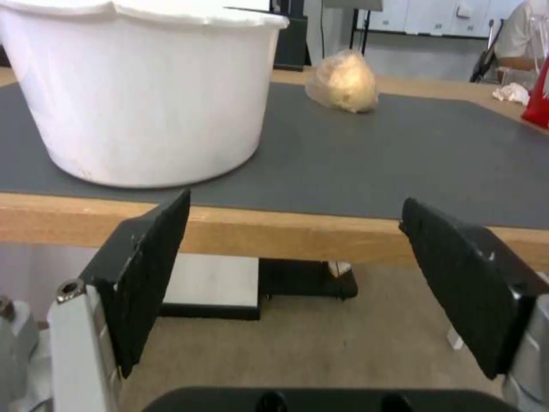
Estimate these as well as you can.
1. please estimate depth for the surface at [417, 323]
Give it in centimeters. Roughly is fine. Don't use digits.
one hundred twenty-two centimetres
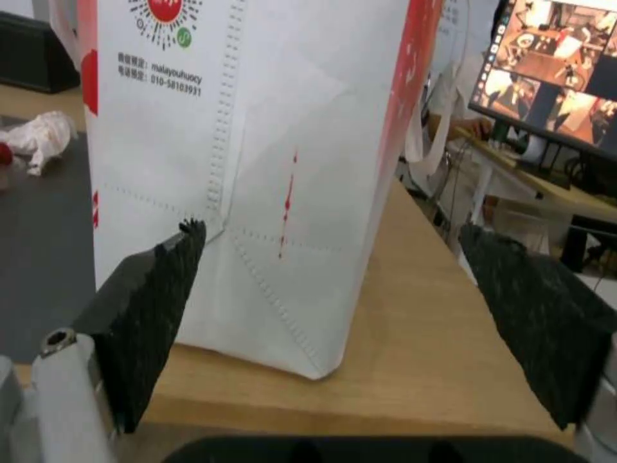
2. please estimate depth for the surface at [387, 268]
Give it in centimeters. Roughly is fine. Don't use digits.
forty-three centimetres
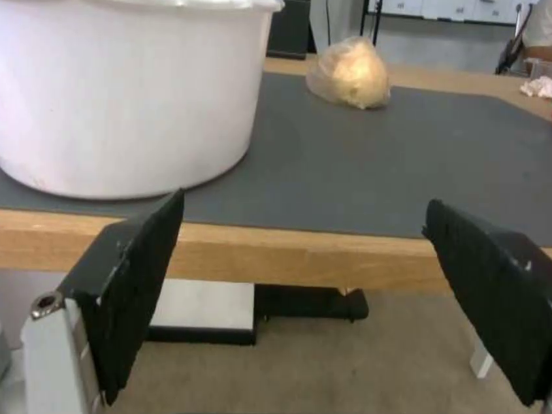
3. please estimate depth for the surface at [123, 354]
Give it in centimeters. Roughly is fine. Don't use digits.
eight centimetres
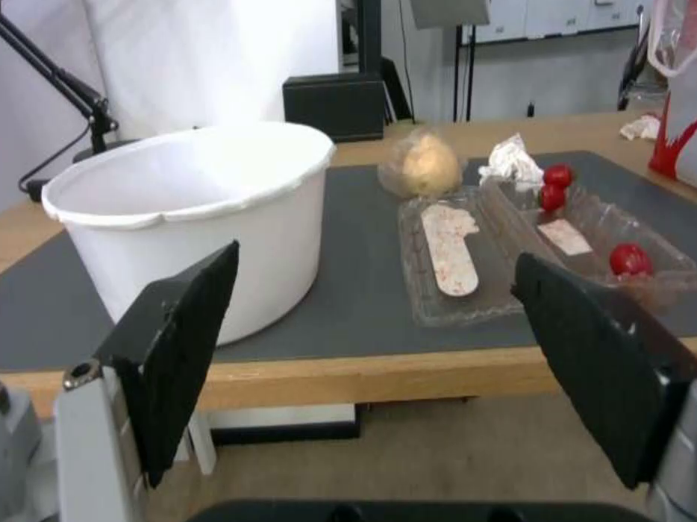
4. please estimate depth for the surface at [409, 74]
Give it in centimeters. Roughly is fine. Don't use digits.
three hundred six centimetres
